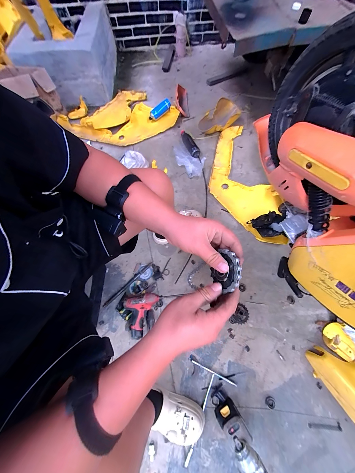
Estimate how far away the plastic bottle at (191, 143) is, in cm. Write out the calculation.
Opposite edges: (181, 131), (199, 158)
Real size across the view ≈ 21.7 cm
Apparent size = √((199 − 181)² + (158 − 131)²) = 32 px
Focal length ≈ 170 px
Distance = focal length × real size ÷ apparent size = 170 × 21.7 ÷ 32 = 115.3 cm
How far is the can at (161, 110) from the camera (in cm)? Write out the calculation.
Opposite edges: (149, 118), (170, 101)
Real size across the view ≈ 18.7 cm
Apparent size = √((170 − 149)² + (118 − 101)²) = 27 px
Distance = focal length × real size ÷ apparent size = 170 × 18.7 ÷ 27 = 117.7 cm
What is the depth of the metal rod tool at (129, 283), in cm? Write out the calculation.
Opposite edges: (103, 307), (151, 262)
Real size across the view ≈ 31.4 cm
Apparent size = √((151 − 103)² + (307 − 262)²) = 66 px
Distance = focal length × real size ÷ apparent size = 170 × 31.4 ÷ 66 = 80.9 cm
